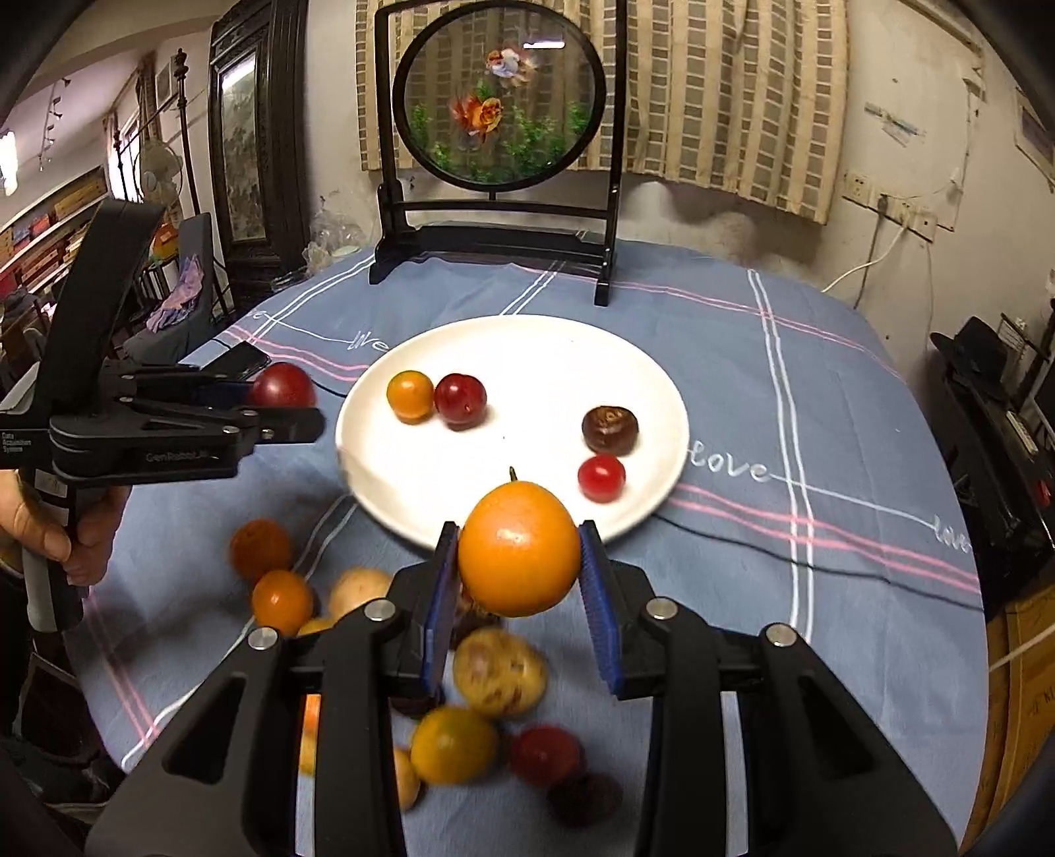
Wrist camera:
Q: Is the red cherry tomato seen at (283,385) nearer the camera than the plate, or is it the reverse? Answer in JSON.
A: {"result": "red cherry tomato"}
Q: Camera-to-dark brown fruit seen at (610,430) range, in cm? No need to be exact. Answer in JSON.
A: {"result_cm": 28}
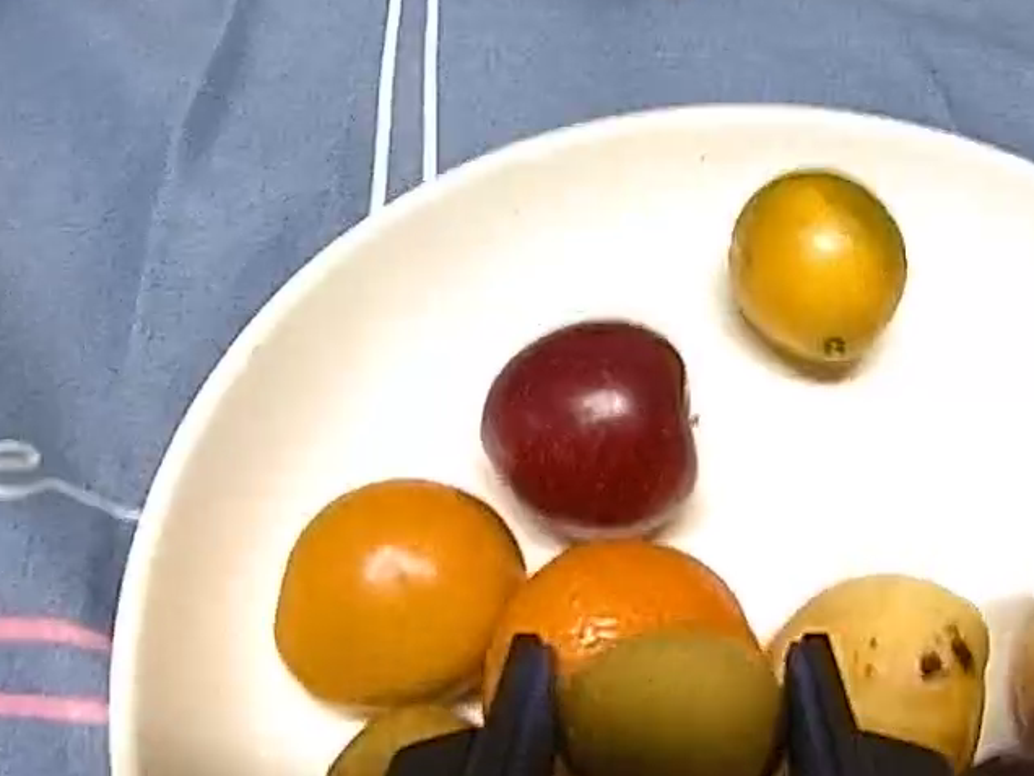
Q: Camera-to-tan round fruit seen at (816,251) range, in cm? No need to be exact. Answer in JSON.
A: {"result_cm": 20}
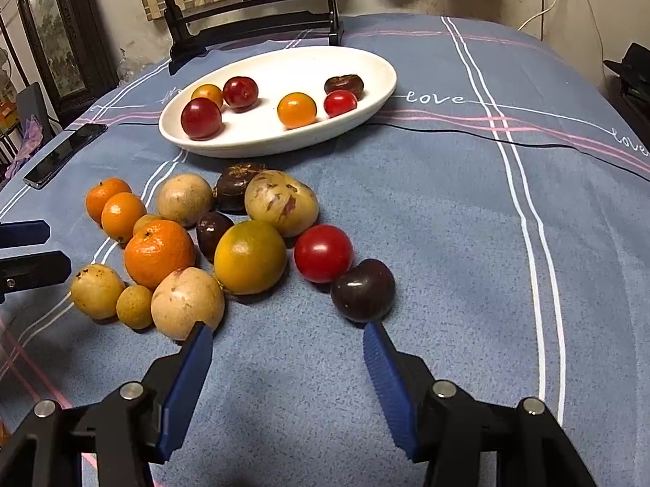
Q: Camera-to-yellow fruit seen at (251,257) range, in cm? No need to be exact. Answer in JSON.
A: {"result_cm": 16}
